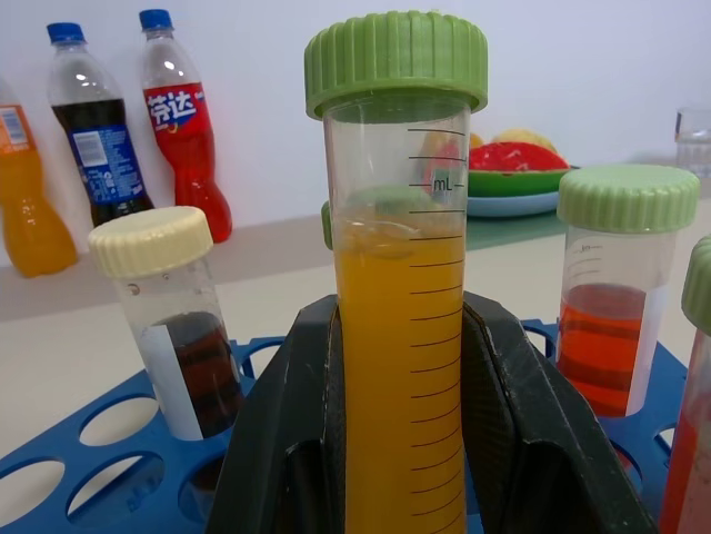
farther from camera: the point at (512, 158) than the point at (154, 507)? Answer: Yes
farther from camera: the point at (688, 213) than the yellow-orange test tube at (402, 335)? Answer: Yes
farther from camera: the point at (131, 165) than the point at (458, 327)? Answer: Yes
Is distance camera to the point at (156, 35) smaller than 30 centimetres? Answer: No
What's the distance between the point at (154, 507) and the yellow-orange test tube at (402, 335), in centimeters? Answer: 10.4
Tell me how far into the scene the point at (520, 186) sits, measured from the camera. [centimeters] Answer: 44.6
